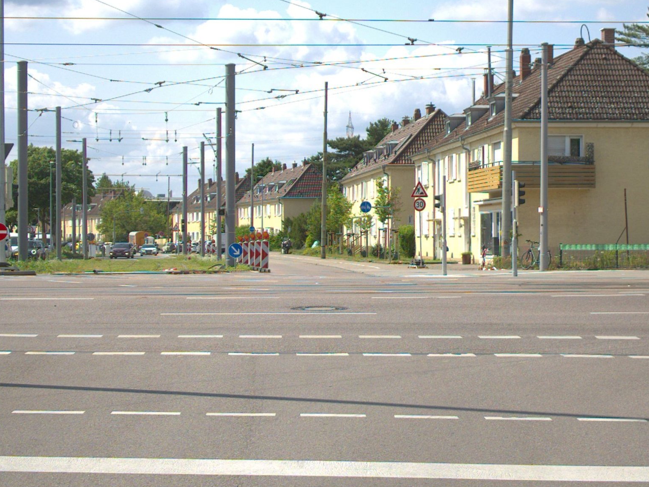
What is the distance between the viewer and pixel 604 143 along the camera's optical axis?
62.1m

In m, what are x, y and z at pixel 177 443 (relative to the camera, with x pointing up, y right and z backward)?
(-1.32, -0.97, -9.64)

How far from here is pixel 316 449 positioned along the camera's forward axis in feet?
31.6

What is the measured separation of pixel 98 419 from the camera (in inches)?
426

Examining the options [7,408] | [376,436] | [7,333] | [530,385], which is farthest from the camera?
[7,333]

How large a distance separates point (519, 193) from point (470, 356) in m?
43.0

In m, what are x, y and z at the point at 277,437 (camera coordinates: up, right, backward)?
(-1.34, -0.32, -10.06)

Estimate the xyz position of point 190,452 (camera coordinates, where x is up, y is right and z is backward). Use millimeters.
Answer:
(-1330, -860, -9292)

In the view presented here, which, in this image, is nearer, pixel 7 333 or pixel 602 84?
pixel 7 333

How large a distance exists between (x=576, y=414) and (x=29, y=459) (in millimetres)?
4500

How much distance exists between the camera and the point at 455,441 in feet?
32.6

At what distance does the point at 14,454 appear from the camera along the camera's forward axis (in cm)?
919

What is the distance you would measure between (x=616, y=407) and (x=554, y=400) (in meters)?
0.57

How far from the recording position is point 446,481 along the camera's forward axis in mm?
8568

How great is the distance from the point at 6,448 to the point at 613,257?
45265 millimetres

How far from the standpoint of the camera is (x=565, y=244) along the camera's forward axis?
62.9m

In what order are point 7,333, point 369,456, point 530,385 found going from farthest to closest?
point 7,333
point 530,385
point 369,456

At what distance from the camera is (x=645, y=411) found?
11670 mm

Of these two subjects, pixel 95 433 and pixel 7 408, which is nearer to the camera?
pixel 95 433

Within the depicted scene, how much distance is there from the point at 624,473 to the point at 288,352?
22.5 feet

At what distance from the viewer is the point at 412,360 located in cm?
1489

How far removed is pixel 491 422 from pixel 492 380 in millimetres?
2539

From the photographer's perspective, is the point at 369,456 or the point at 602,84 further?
the point at 602,84
